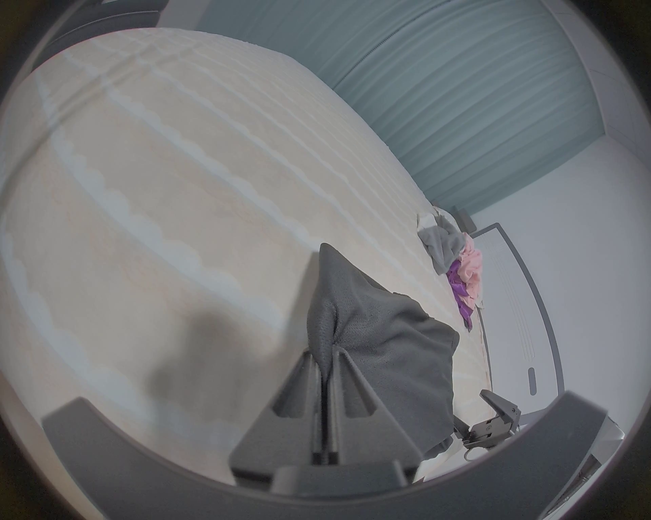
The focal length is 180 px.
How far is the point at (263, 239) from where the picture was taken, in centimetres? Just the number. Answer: 12.7
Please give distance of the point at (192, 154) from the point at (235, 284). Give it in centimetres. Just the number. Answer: 11.3
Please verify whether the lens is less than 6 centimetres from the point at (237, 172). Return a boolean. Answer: false
